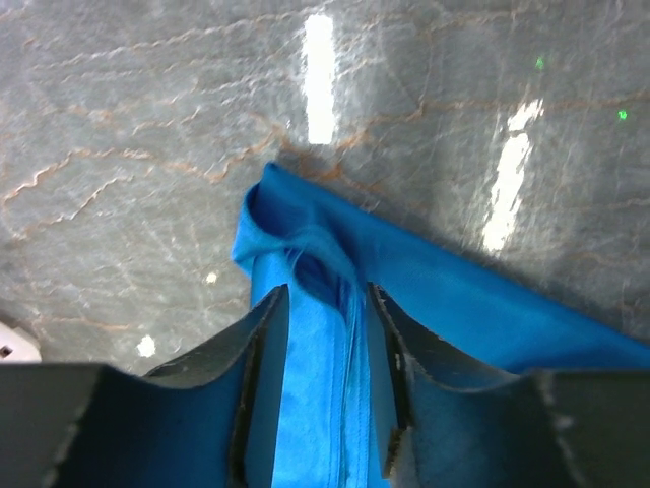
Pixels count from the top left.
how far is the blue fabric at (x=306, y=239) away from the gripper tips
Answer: 2.5 cm
